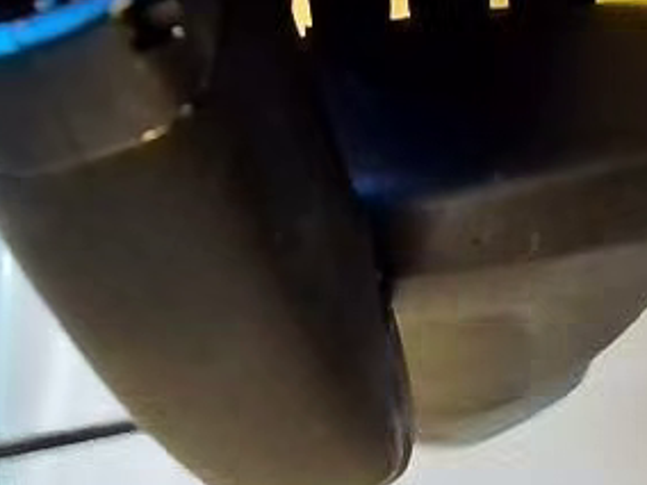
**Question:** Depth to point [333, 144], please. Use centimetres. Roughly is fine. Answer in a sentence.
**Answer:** The camera is 7 centimeters from point [333, 144].

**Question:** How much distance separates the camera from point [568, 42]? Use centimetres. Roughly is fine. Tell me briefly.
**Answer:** Roughly 9 centimeters.

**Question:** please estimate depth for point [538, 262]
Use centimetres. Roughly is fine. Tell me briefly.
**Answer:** Approximately 8 centimeters.

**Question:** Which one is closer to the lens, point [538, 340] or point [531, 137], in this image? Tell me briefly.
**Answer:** Point [531, 137], by the look of it.

